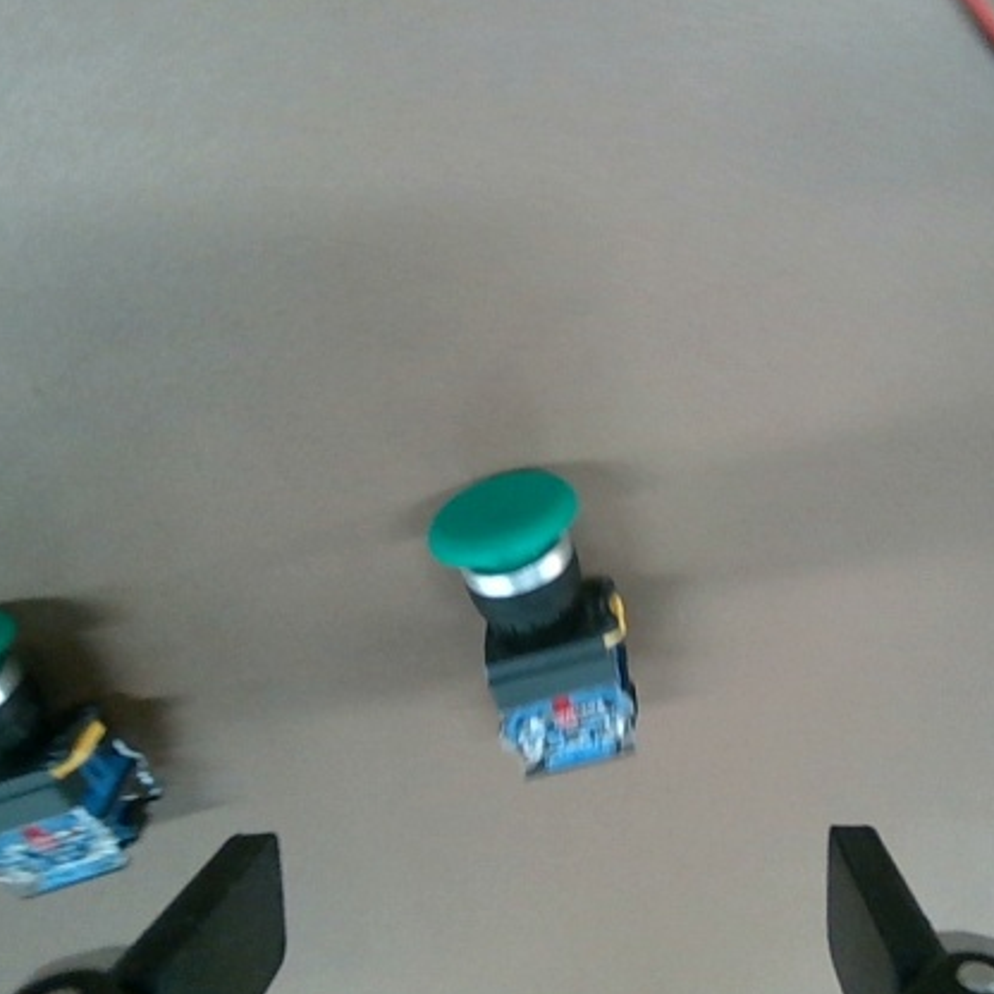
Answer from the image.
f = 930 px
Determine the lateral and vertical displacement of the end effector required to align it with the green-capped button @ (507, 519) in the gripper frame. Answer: Left 1.7 cm and up 5.2 cm
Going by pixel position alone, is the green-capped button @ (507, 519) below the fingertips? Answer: No
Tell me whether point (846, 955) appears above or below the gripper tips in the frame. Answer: Below
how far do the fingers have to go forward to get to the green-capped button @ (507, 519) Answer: 6.8 cm
